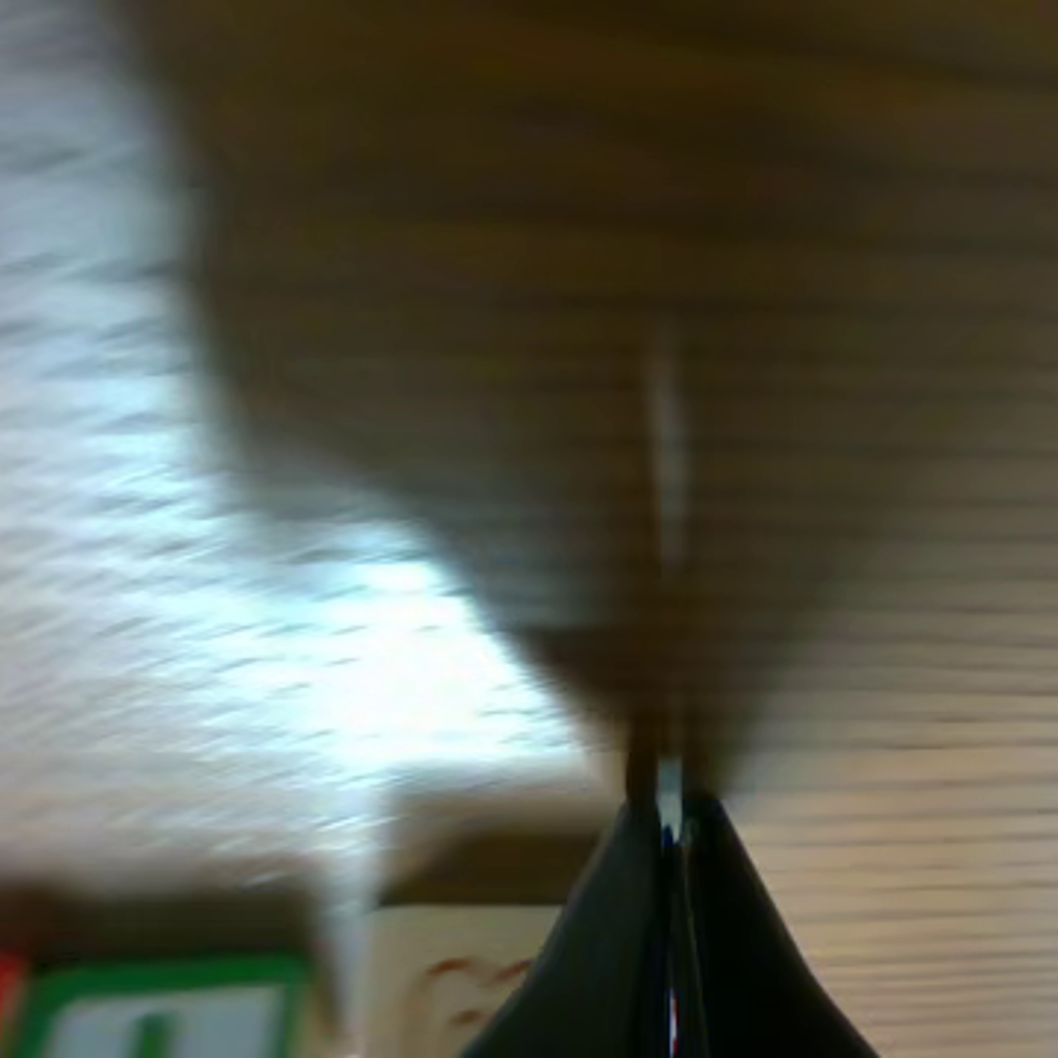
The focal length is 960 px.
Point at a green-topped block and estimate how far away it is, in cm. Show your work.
Pixel: (207, 1009)
Endpoints: (27, 1008), (312, 1008)
Apparent size = 312 − 27 = 285 px
True size ≈ 2.9 cm
Depth = focal length × true size ÷ apparent size = 960 × 2.9 ÷ 285 = 9.8 cm
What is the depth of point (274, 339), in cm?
6.2
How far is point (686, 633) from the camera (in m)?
0.083
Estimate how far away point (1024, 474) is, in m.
0.076
